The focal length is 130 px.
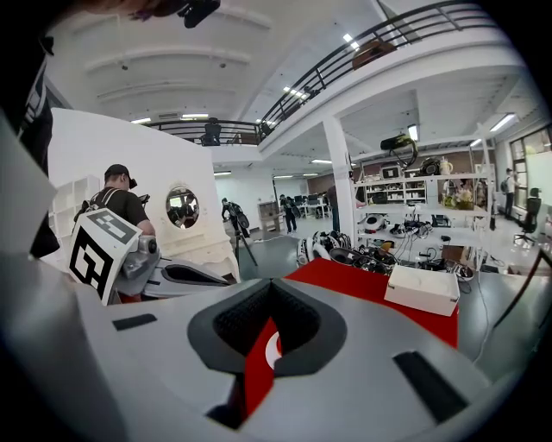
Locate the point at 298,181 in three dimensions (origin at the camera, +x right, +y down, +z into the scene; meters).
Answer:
(1.118, -1.644, 5.898)

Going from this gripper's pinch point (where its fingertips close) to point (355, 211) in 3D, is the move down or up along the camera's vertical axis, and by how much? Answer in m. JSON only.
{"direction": "up", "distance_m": 0.138}

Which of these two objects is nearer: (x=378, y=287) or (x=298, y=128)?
(x=378, y=287)

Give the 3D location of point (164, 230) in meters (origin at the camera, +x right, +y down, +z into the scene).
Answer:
(-1.442, 0.171, 1.397)

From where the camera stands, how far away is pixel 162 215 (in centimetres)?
138.9

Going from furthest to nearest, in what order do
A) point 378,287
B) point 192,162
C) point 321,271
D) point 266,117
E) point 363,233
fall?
point 266,117 → point 363,233 → point 192,162 → point 321,271 → point 378,287

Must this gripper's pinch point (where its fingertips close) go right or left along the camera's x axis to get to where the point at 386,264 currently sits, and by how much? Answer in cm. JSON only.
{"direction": "right", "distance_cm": 151.8}

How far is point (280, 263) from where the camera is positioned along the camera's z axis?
90.31 inches

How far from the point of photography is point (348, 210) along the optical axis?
6.611 feet

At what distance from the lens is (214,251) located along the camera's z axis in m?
1.441

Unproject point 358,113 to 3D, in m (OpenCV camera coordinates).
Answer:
(1.728, -2.141, 1.994)

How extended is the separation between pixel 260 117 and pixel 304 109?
17.686 ft

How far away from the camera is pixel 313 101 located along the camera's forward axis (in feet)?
5.969

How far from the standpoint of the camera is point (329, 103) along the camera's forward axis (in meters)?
1.686

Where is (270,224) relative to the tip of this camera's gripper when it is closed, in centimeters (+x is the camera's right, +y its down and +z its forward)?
(-17.8, 27.3, 522.5)

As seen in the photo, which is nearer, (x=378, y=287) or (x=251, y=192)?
(x=378, y=287)

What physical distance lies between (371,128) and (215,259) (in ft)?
14.445

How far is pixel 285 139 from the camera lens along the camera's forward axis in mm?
2805

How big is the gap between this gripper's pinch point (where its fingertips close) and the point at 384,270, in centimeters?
190.4

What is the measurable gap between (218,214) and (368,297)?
188.0cm

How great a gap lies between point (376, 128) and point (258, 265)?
438.9 cm

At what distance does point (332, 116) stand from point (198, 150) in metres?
2.221

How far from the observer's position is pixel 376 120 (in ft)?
7.052

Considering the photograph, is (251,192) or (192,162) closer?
(192,162)

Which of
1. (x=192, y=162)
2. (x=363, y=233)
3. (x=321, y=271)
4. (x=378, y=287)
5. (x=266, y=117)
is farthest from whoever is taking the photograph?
(x=266, y=117)

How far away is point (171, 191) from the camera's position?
145.3 centimetres

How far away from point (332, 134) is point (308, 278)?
226.8 cm
